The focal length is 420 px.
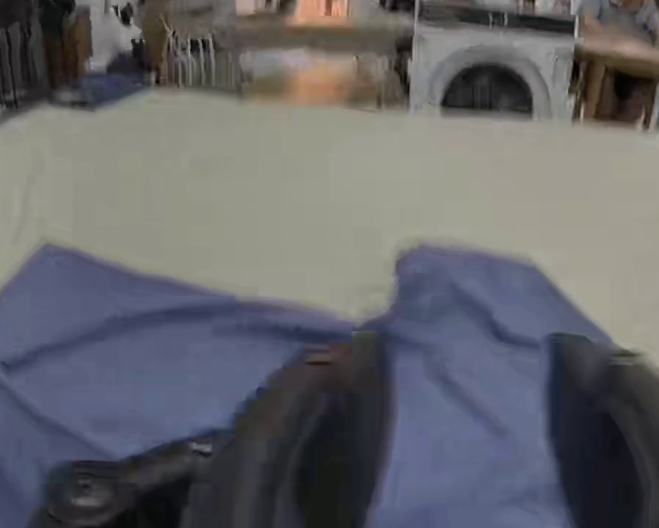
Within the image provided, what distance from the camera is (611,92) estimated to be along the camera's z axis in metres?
1.670

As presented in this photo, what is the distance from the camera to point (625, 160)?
25.75 inches

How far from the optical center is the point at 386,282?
0.433m

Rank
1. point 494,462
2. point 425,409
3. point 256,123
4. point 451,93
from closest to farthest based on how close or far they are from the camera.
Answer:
point 494,462 → point 425,409 → point 256,123 → point 451,93

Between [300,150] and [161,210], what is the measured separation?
11.44 inches

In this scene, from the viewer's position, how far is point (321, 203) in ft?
1.885

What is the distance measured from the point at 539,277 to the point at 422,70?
116.0 cm

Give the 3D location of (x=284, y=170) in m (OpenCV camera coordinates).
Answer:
(-0.076, -0.147, 0.673)

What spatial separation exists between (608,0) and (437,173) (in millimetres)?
1891

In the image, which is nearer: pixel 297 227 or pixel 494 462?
pixel 494 462

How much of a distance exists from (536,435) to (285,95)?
5.405ft

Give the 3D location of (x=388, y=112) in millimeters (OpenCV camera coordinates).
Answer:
(135, -368, 965)

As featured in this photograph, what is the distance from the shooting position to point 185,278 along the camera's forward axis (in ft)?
1.472

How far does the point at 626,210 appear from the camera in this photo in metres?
0.500

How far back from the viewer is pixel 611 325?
33.9 cm

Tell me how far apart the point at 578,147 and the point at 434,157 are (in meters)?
0.332

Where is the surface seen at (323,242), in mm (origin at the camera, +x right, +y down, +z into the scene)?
(-7, -25, 499)

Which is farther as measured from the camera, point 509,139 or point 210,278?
point 509,139

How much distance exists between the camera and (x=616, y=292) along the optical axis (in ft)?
1.218

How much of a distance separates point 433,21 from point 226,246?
1.145 meters

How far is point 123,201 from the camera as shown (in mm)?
592

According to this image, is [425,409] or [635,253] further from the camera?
[635,253]

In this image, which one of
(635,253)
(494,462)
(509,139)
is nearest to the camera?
(494,462)
